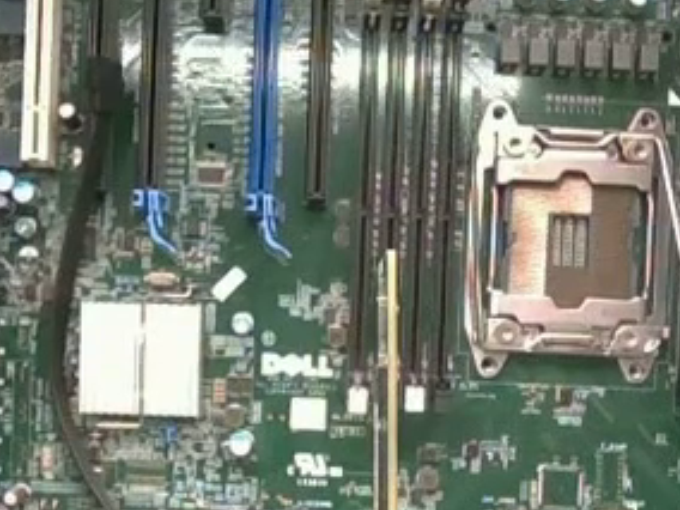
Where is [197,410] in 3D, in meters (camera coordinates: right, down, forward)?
(-0.053, 0.058, 0.345)

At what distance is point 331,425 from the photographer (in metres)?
0.351

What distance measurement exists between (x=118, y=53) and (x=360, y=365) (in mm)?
146

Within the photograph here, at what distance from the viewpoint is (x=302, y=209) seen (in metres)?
0.358

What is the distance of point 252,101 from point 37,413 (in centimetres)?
14.1

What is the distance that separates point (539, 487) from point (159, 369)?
149mm

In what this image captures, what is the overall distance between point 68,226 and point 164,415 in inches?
3.06

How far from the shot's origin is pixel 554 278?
355 mm

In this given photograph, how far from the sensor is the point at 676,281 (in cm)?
35.7

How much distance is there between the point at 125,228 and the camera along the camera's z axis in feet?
1.167

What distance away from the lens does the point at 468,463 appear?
351 mm

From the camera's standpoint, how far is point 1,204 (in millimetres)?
345

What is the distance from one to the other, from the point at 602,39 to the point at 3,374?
257 mm

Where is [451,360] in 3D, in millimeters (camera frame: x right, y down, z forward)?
(42, 40, 353)

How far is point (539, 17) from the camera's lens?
1.208 ft

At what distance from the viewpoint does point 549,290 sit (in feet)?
1.162

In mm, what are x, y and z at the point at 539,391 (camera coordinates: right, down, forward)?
(76, 52, 354)

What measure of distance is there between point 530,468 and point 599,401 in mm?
37
